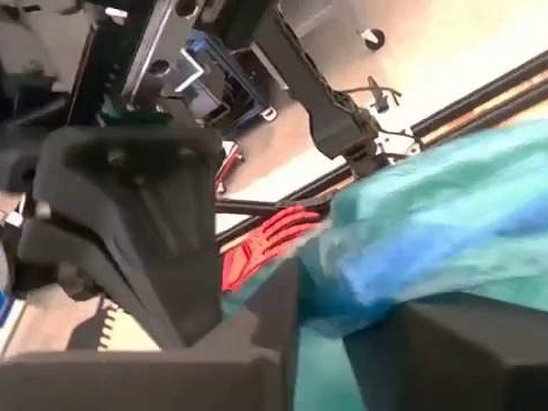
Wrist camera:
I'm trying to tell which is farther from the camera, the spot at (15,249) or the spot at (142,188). The spot at (15,249)
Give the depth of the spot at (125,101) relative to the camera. 12.8 cm
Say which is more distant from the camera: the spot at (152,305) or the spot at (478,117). The spot at (478,117)
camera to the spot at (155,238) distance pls 12.0 cm
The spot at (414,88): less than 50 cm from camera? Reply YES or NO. NO
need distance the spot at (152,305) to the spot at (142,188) 3.8 cm
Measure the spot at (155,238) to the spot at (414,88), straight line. 67.9 cm
